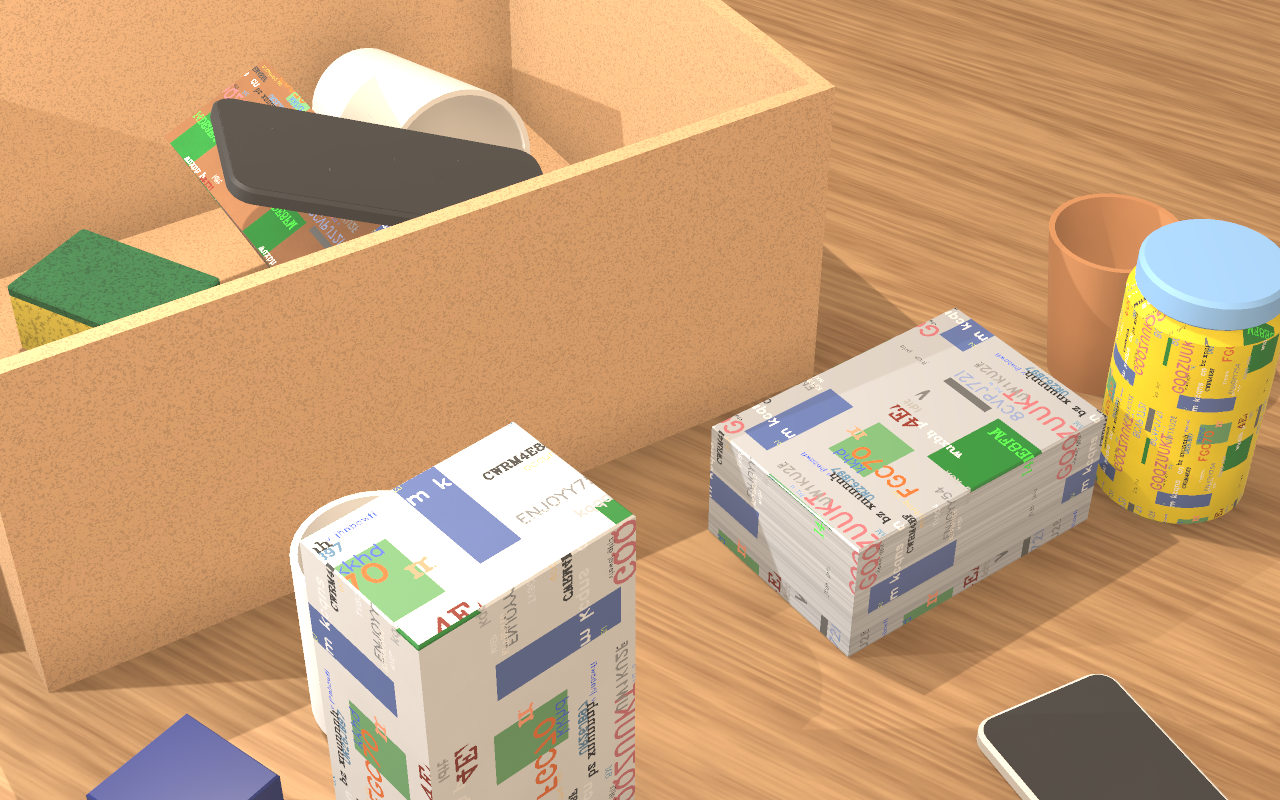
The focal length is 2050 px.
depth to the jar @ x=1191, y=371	89.1 cm
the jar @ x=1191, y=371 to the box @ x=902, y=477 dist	13.5 cm
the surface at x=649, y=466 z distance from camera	98.5 cm
